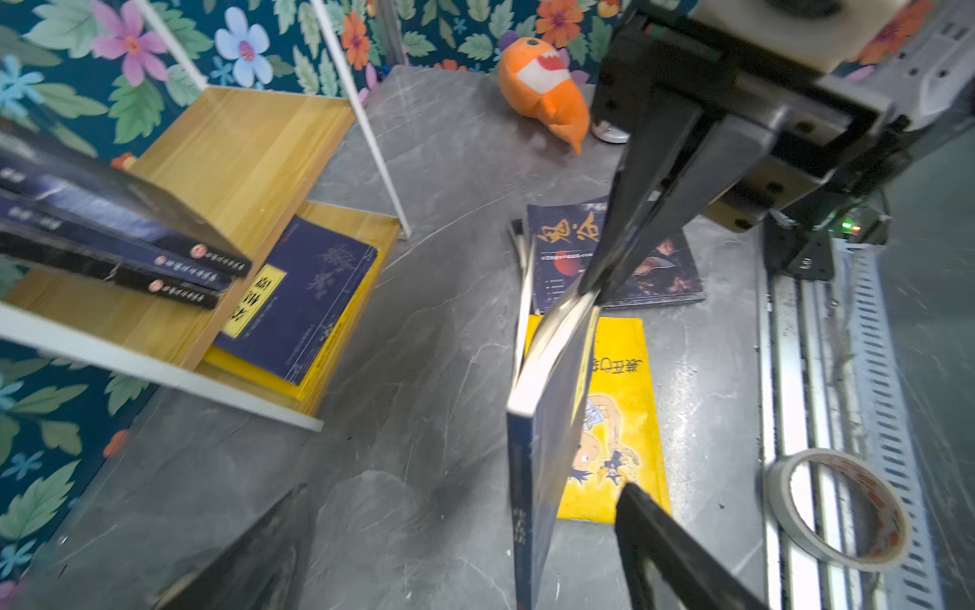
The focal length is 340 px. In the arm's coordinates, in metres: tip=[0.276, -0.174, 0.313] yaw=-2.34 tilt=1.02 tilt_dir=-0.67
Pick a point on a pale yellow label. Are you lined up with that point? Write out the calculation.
Pale yellow label: at (269, 278)
Spot straight below the gripper: (511, 523)
Error right in the image ≈ -0.280 m
Error up in the image ≈ 0.249 m
Image right, in the arm's axes = (cos(yaw), sin(yaw)) = (cos(-2.34), sin(-2.34)) = (-0.696, -0.718)
Image up, in the arm's axes = (-sin(yaw), cos(yaw)) = (0.718, -0.696)
Move = error right * image right + error up * image up = -0.280 * (-0.696, -0.718) + 0.249 * (0.718, -0.696) = (0.374, 0.028) m
Target = tip + move = (0.276, -0.174) + (0.374, 0.028) = (0.650, -0.146) m
Distance to move = sqrt(0.374^2 + 0.028^2) = 0.375 m
Lined up (within 0.02 m)? 0.375 >= 0.02, so no
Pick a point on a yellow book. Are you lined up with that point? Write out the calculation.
Yellow book: at (621, 450)
Spot straight below the gripper: (511, 523)
Error right in the image ≈ 0.118 m
Error up in the image ≈ 0.060 m
Image right, in the arm's axes = (cos(yaw), sin(yaw)) = (cos(-2.34), sin(-2.34)) = (-0.696, -0.718)
Image up, in the arm's axes = (-sin(yaw), cos(yaw)) = (0.718, -0.696)
Move = error right * image right + error up * image up = 0.118 * (-0.696, -0.718) + 0.060 * (0.718, -0.696) = (-0.039, -0.126) m
Target = tip + move = (0.276, -0.174) + (-0.039, -0.126) = (0.237, -0.300) m
Distance to move = sqrt((-0.039)^2 + (-0.126)^2) = 0.132 m
Lined up (within 0.02 m)? 0.132 >= 0.02, so no
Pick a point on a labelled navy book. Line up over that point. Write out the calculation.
Labelled navy book: at (150, 223)
Spot straight below the gripper: (511, 523)
Error right in the image ≈ -0.189 m
Error up in the image ≈ 0.139 m
Image right, in the arm's axes = (cos(yaw), sin(yaw)) = (cos(-2.34), sin(-2.34)) = (-0.696, -0.718)
Image up, in the arm's axes = (-sin(yaw), cos(yaw)) = (0.718, -0.696)
Move = error right * image right + error up * image up = -0.189 * (-0.696, -0.718) + 0.139 * (0.718, -0.696) = (0.231, 0.039) m
Target = tip + move = (0.276, -0.174) + (0.231, 0.039) = (0.507, -0.135) m
Distance to move = sqrt(0.231^2 + 0.039^2) = 0.234 m
Already lined up (within 0.02 m)? 0.234 >= 0.02, so no
